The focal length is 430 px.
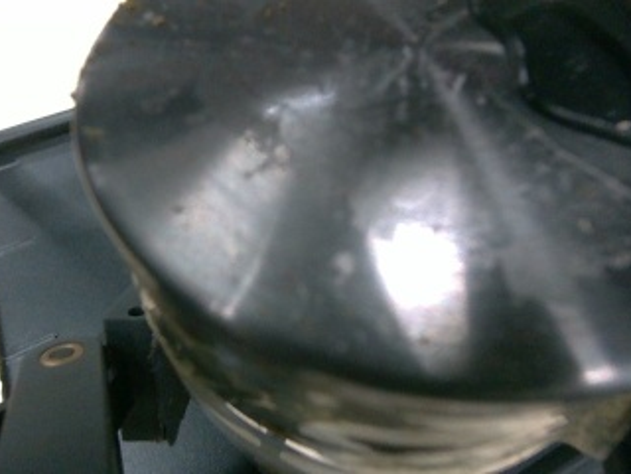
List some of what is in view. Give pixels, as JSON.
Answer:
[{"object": "dark shiny lid", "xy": [395, 198]}]

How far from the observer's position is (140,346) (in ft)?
0.26

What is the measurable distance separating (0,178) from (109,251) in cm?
5.9

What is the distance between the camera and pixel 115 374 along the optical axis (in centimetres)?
7.9

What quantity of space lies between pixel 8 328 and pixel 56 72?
0.14 meters

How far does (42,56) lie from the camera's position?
0.22 m

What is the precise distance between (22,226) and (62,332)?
47 millimetres

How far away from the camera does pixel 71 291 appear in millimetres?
142

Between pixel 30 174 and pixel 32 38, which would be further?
pixel 32 38

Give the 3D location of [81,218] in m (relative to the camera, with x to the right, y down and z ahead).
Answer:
(-0.087, -0.007, 0.157)

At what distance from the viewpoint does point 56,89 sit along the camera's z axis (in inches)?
8.18

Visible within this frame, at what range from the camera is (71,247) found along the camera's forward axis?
151 mm

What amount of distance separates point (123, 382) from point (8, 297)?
0.09 meters

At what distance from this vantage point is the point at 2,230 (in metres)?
0.15

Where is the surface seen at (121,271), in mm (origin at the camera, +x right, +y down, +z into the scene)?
(-68, 12, 147)

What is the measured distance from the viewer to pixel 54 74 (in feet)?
0.70
